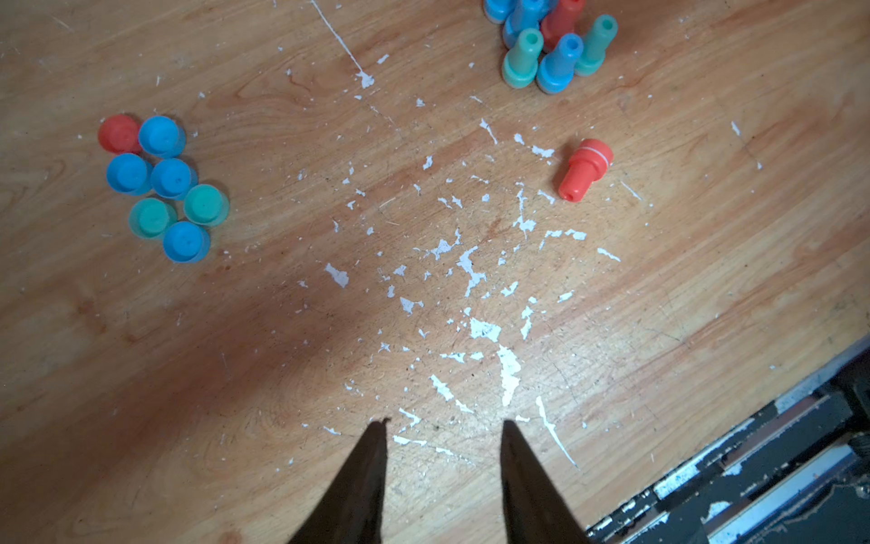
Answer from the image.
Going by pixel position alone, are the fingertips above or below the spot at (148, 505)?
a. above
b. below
a
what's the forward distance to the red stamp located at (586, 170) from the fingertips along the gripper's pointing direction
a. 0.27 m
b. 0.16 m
b
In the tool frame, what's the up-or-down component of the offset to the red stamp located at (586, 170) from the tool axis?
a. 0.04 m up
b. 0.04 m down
a
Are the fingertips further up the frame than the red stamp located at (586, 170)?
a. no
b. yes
a
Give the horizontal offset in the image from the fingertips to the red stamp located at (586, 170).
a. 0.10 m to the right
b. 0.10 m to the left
a
